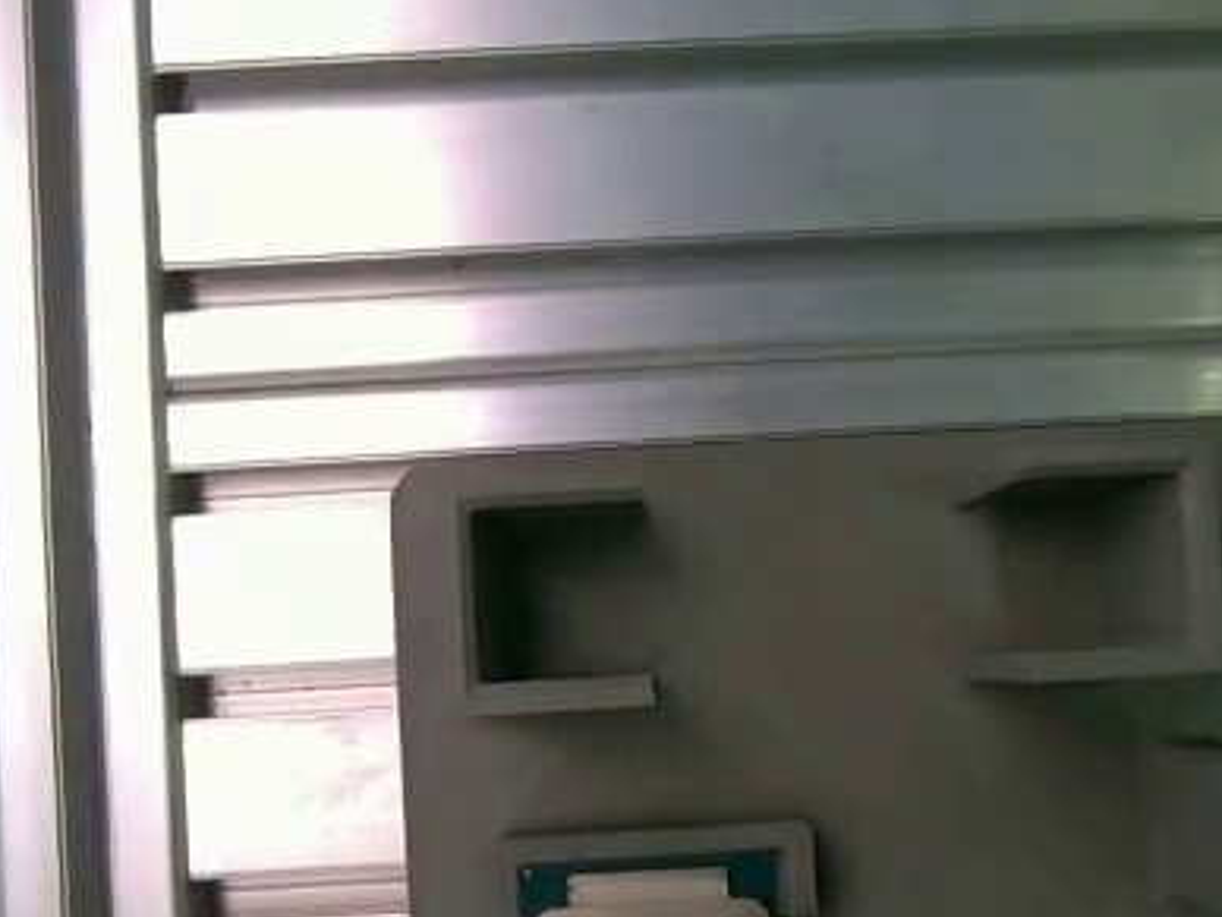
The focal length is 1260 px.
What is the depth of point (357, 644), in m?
0.244
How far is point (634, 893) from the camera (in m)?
0.223
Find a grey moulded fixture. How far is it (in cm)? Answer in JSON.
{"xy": [1100, 543], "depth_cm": 23.8}
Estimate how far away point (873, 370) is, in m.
0.248
